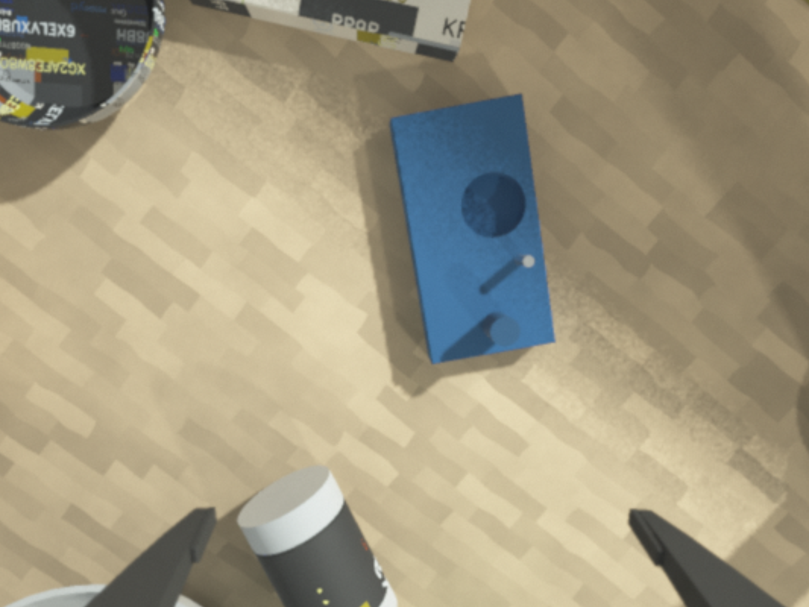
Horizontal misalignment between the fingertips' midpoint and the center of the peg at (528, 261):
0.08 m
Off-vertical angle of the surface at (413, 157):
90°
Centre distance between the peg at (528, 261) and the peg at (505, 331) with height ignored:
0.03 m
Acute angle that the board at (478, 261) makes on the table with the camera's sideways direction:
80°
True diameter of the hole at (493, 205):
0.03 m
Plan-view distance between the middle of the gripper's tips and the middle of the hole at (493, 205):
0.10 m
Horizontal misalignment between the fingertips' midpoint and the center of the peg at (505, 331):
0.06 m
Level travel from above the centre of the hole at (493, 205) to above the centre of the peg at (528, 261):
0.03 m
